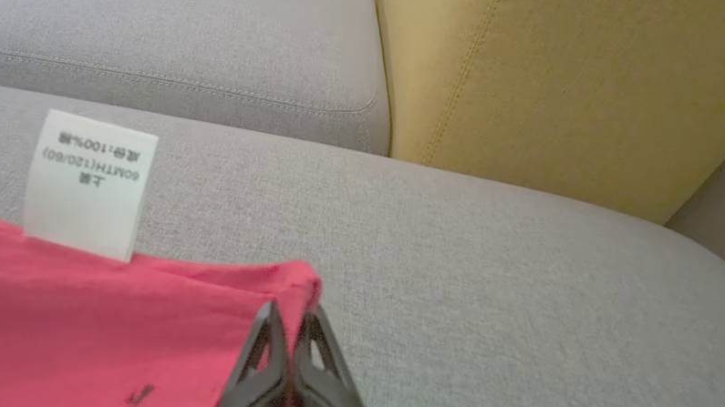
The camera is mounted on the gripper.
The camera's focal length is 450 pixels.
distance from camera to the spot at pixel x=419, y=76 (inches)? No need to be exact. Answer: I'd estimate 21 in.
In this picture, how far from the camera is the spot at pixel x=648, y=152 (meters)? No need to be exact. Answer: 0.48 m or so.
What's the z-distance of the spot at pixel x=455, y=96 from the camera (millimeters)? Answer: 476 mm from the camera.
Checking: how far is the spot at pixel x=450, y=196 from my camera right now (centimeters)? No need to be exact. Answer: It's about 35 cm away.
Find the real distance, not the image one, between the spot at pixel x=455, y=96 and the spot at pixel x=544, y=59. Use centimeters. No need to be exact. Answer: approx 8 cm
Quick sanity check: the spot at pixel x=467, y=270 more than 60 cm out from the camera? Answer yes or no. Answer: No
